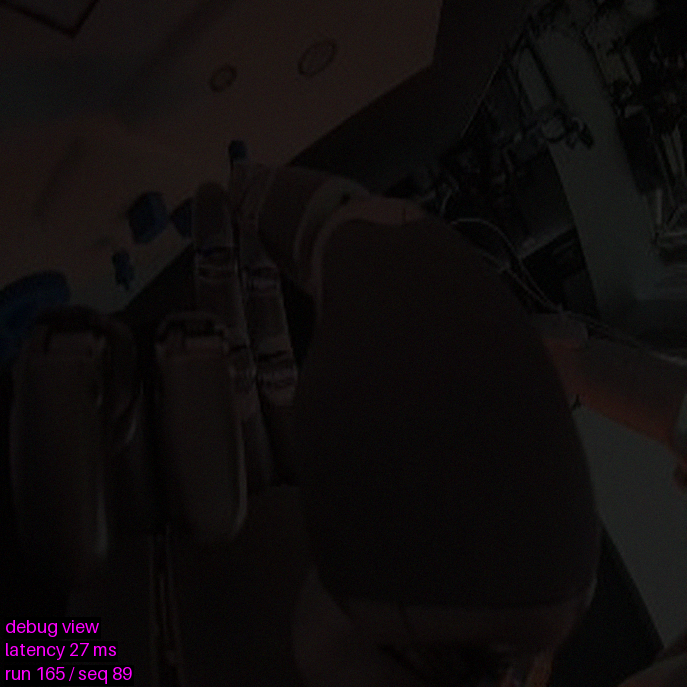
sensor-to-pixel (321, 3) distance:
3.9 inches
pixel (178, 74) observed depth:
3.6 inches
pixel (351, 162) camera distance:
13.3 inches
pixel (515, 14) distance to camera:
7.4 inches
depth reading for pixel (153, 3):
2.4 inches
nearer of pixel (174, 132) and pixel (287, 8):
Pixel (287, 8)
